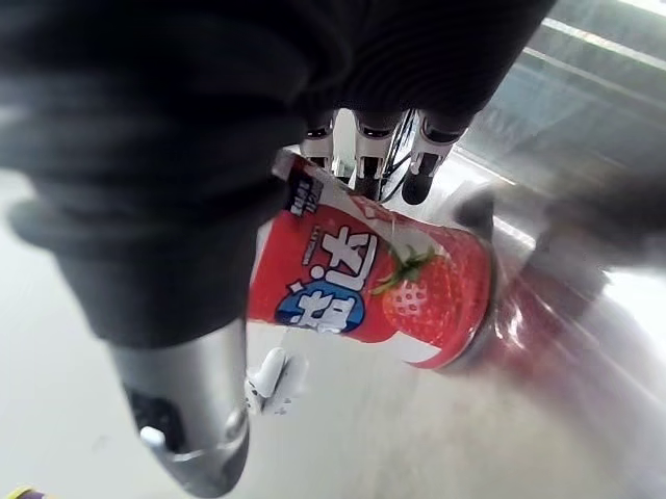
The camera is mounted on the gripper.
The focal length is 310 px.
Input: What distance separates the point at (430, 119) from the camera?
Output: The camera is 11.7 cm from the point at (430, 119).
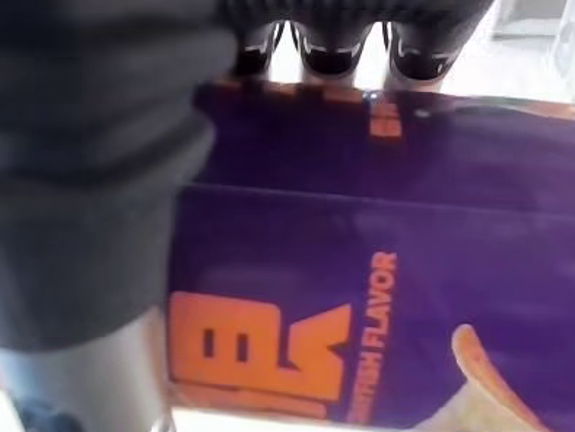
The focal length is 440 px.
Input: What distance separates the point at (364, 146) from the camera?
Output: The camera is 8.3 cm from the point at (364, 146).
